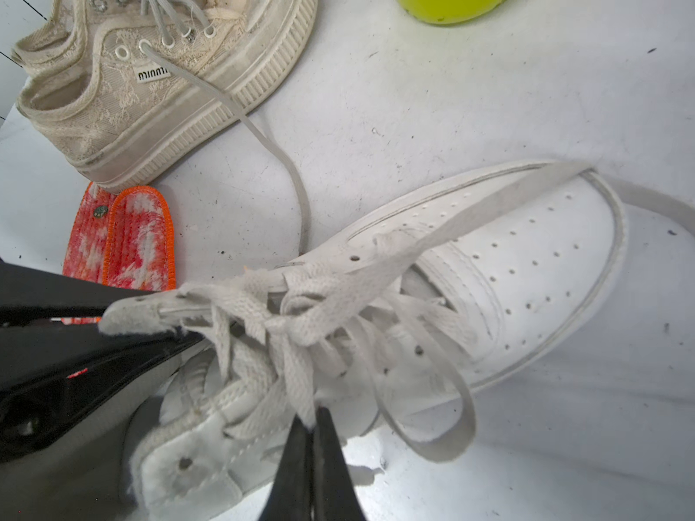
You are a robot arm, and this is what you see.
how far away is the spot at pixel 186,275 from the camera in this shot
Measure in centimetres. 22.4 cm
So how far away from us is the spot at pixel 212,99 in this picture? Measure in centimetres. 21.9 cm
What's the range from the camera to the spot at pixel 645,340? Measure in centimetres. 15.3 cm
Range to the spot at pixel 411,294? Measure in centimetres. 11.7 cm
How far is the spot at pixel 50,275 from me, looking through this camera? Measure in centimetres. 9.5 cm
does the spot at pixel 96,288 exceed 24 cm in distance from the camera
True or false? false
